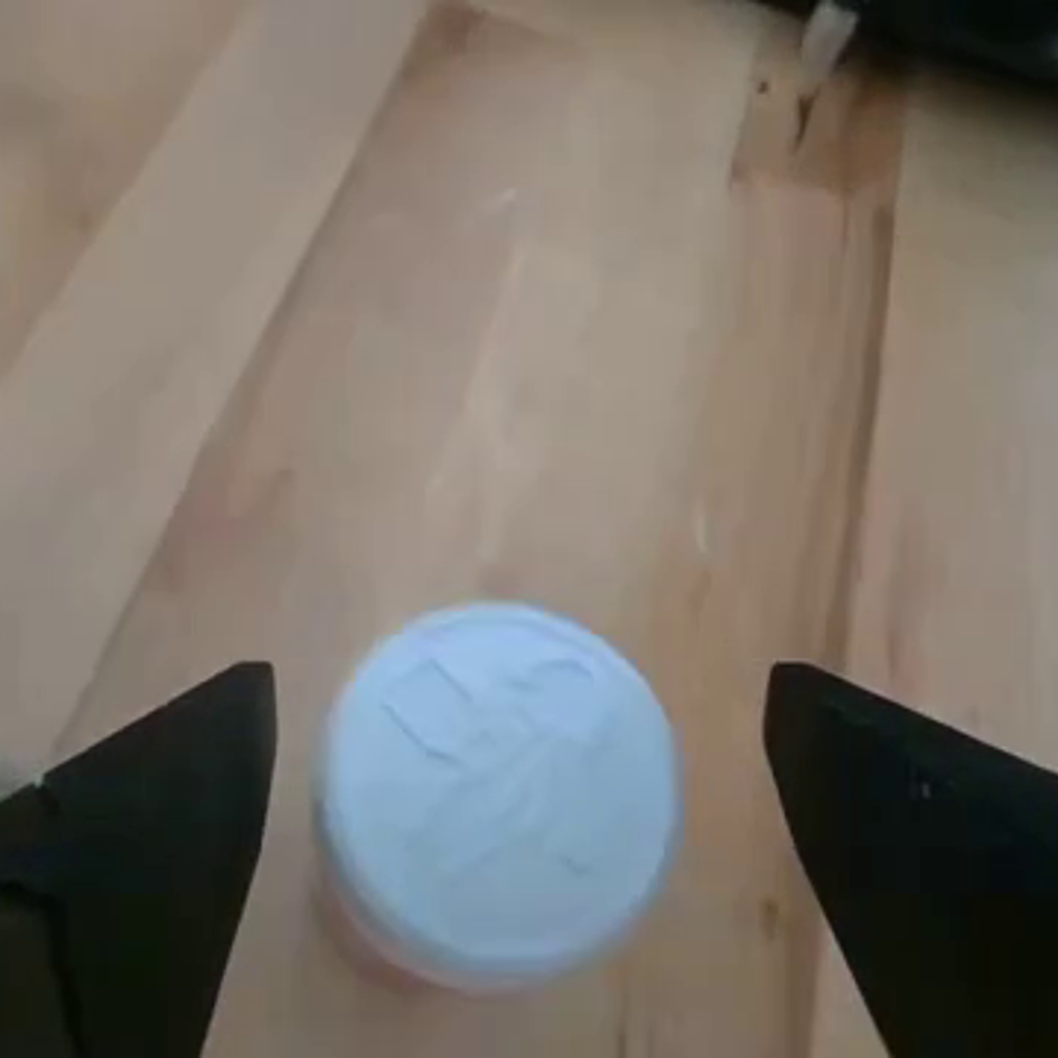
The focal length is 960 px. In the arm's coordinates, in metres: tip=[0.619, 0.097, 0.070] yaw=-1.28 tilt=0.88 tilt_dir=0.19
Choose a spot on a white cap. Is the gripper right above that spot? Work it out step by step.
White cap: pixel (498, 774)
Where the gripper would land: (535, 697)
Offset right in the picture ≈ -0.007 m
Offset up in the picture ≈ -0.012 m
Picture right, in the arm's axes = (cos(yaw), sin(yaw)) = (cos(-1.28), sin(-1.28)) = (0.287, -0.958)
Picture up, in the arm's axes = (-sin(yaw), cos(yaw)) = (0.958, 0.287)
Move = offset right × picture right + offset up × picture up = -0.007 × (0.287, -0.958) + (-0.012) × (0.958, 0.287) = (-0.014, 0.003) m
Goal = tip + move = (0.619, 0.097) + (-0.014, 0.003) = (0.605, 0.100) m
Length of the move = √((-0.014)² + 0.003²) = 0.014 m
Lined up (within 0.02 m)? 0.014 < 0.02, so yes
